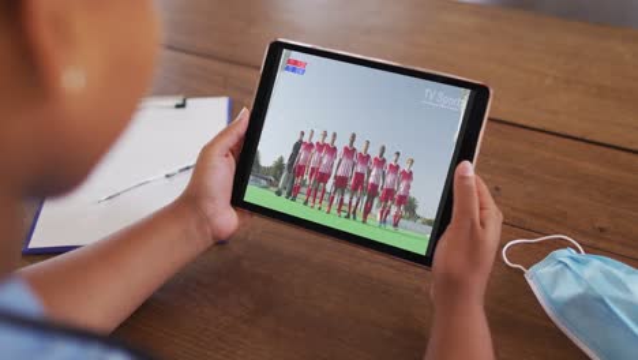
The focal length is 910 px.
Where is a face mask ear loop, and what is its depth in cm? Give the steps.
Position in the image: (530, 242)
Opposite edges: (500, 255), (577, 242)
Apparent span = √((577 - 500)² + (255 - 242)²) = 78 px
Actual span ≈ 8.4 cm
Depth = focal length × actual span / apparent span = 910 × 8.4 / 78 = 98.0 cm
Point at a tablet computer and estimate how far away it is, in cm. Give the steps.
Position in the image: (357, 147)
Opposite edges: (248, 131), (475, 158)
Apparent span = √((475 - 248)² + (158 - 131)²) = 229 px
Actual span ≈ 24.8 cm
Depth = focal length × actual span / apparent span = 910 × 24.8 / 229 = 98.6 cm
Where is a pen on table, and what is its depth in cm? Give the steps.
Position in the image: (146, 182)
Opposite edges: (97, 201), (194, 165)
Apparent span = √((194 - 97)² + (201 - 165)²) = 103 px
Actual span ≈ 12.5 cm
Depth = focal length × actual span / apparent span = 910 × 12.5 / 103 = 110.4 cm
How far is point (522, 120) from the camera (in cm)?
110.8
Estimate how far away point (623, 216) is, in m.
1.009
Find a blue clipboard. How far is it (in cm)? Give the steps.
Position in the image: (41, 203)
Opposite edges: (22, 252), (229, 100)
Apparent span = √((229 - 22)² + (252 - 100)²) = 257 px
Actual span ≈ 28.6 cm
Depth = focal length × actual span / apparent span = 910 × 28.6 / 257 = 101.3 cm
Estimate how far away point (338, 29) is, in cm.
126.4
